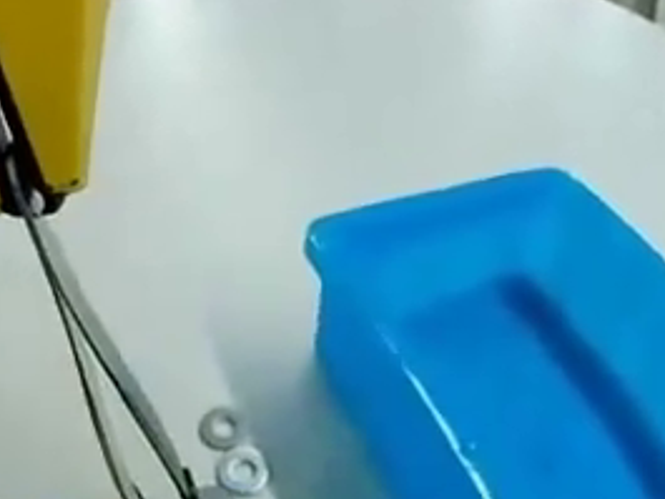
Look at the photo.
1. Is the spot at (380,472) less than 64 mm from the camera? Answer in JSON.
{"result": false}
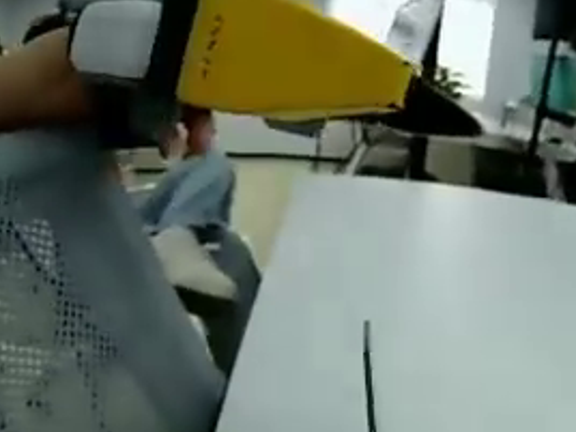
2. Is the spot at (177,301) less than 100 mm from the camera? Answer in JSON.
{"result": false}
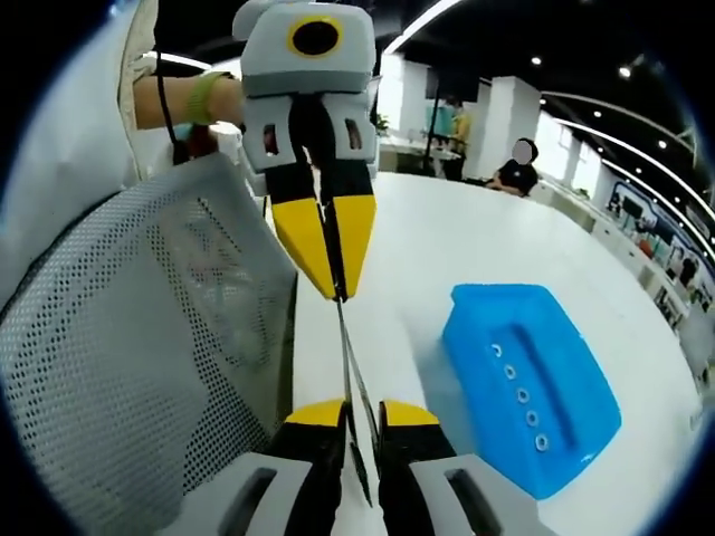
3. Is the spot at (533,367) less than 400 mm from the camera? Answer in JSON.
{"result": true}
